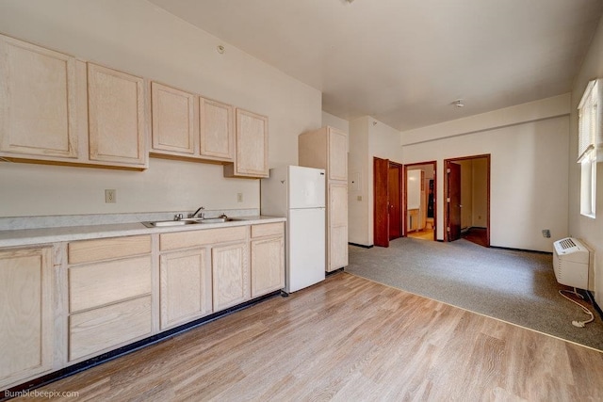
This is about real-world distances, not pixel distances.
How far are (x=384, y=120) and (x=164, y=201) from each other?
16.1 ft

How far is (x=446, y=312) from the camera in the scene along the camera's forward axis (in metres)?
2.24

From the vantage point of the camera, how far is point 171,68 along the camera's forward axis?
2279 mm

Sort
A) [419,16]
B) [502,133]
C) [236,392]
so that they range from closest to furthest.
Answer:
[236,392] → [419,16] → [502,133]

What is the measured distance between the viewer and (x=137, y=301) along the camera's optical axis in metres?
1.65

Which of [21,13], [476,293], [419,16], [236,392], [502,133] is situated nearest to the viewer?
[236,392]

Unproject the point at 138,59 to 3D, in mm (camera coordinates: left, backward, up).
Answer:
(1543, -2086, 1334)

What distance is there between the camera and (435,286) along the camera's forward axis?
2.85m

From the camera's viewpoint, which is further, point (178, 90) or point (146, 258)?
point (178, 90)

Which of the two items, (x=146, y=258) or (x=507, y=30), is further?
(x=507, y=30)

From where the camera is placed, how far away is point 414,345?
1.74 meters

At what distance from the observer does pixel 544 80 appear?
11.1 feet

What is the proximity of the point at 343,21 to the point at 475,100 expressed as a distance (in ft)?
10.9

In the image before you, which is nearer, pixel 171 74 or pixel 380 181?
pixel 171 74

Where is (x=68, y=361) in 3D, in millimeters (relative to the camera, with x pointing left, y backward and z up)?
(1495, -1417, -1027)

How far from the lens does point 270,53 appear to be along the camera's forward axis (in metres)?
2.84

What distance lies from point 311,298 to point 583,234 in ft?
11.5

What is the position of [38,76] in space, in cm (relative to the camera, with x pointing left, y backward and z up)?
(175, -147, 83)

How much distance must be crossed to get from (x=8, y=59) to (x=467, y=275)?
5.03 metres

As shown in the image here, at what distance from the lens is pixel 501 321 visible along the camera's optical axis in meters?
2.05

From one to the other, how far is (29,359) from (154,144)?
160cm

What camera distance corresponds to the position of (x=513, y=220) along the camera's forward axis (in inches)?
181

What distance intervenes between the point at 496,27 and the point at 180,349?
4296mm
